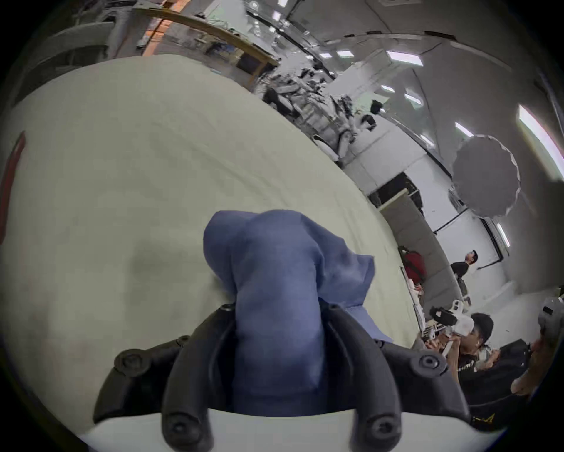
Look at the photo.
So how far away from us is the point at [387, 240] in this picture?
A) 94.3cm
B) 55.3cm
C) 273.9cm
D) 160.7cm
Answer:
A) 94.3cm
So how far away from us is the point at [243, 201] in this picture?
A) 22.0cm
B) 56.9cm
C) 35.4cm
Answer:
A) 22.0cm
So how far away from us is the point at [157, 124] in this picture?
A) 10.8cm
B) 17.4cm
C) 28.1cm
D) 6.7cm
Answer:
B) 17.4cm
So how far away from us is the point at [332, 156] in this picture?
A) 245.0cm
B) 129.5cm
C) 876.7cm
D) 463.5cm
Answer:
A) 245.0cm
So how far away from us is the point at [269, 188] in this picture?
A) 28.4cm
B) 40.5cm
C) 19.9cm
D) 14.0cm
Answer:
A) 28.4cm
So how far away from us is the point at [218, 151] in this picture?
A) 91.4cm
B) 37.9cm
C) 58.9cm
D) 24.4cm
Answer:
D) 24.4cm
